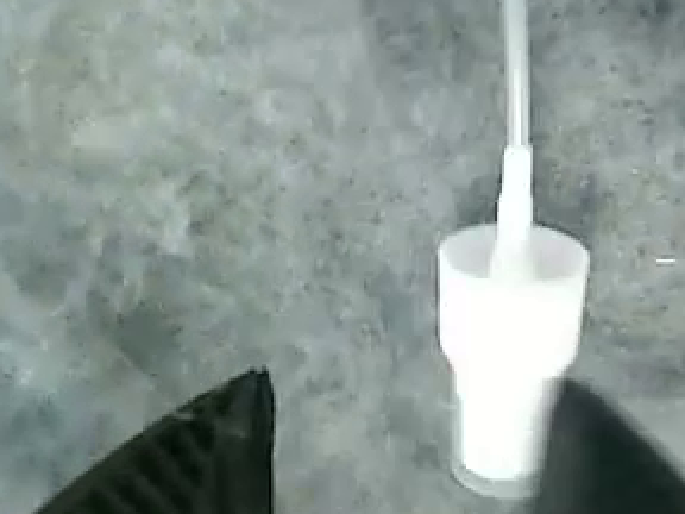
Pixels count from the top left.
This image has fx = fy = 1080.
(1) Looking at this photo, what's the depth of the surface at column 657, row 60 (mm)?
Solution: 168 mm
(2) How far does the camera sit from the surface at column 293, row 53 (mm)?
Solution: 178 mm
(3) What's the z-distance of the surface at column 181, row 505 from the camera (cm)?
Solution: 11.0 cm
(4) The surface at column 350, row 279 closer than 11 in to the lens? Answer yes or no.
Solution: yes
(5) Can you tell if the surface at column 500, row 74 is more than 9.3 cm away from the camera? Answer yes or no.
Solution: yes
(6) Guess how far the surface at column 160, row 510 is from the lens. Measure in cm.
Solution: 10.9 cm
